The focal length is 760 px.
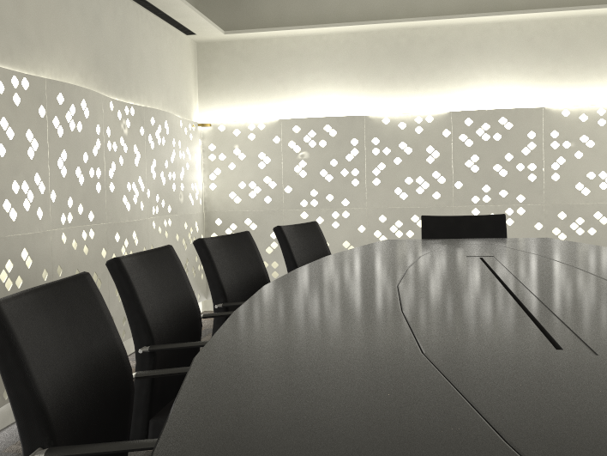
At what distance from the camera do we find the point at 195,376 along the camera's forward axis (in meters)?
1.03

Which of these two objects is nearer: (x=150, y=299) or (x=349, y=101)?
(x=150, y=299)

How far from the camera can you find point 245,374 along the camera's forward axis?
1.04 meters

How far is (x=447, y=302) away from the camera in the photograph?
1649 mm

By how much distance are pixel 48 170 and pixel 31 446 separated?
230cm

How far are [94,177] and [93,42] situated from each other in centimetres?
71

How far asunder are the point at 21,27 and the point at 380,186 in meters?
2.89

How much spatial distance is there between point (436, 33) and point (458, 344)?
452 cm

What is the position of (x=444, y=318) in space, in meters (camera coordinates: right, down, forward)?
(0.27, 0.17, 1.46)

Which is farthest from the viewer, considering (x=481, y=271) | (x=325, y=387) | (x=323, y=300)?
(x=481, y=271)

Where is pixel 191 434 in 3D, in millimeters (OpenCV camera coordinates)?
(-116, 214, 788)

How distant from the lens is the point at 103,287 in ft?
12.3

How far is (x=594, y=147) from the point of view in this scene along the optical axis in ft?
16.9

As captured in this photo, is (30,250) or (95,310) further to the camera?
(30,250)

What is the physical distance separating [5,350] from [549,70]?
192 inches

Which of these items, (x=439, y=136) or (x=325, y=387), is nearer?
(x=325, y=387)

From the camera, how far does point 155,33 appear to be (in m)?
4.76

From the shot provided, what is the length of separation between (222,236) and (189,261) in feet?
8.48

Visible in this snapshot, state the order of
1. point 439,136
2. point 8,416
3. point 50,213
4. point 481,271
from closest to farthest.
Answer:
point 481,271 → point 8,416 → point 50,213 → point 439,136

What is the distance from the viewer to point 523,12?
508 cm

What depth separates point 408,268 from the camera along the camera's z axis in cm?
237

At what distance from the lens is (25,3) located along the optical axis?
10.3 ft

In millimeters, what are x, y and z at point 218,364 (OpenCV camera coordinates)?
(-124, 198, 1104)
